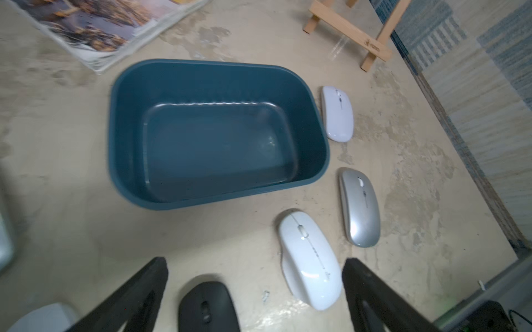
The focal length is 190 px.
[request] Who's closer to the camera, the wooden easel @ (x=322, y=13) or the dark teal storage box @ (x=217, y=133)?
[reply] dark teal storage box
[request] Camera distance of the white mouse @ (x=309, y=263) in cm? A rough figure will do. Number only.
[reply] 22
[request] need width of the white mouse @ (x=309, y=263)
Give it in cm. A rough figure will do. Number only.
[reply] 7
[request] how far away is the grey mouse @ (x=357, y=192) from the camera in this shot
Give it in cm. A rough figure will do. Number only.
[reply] 29
